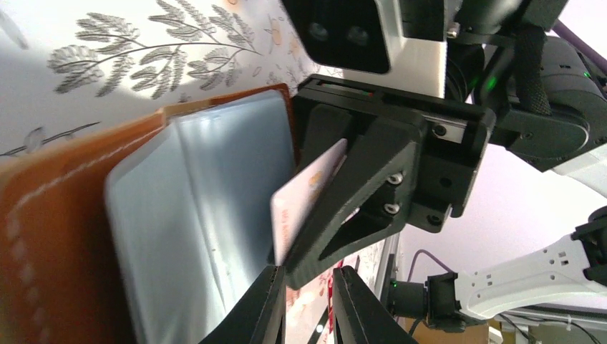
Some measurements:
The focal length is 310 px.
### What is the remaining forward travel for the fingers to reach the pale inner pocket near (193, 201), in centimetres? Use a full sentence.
The gripper's remaining advance to be level with the pale inner pocket near (193, 201) is 2.8 centimetres.

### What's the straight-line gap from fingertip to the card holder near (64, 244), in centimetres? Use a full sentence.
Distance from the claw tips to the card holder near (64, 244) is estimated at 6.7 centimetres.

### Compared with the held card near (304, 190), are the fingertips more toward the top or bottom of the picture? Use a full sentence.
The fingertips are closer to the bottom edge than the held card near (304, 190).

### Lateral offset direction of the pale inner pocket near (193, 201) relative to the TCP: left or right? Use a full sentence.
Relative to my fingers, the pale inner pocket near (193, 201) is on my left.

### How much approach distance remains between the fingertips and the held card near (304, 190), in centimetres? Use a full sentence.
For the fingertips to be even with the held card near (304, 190), the arm must advance 3.3 centimetres.

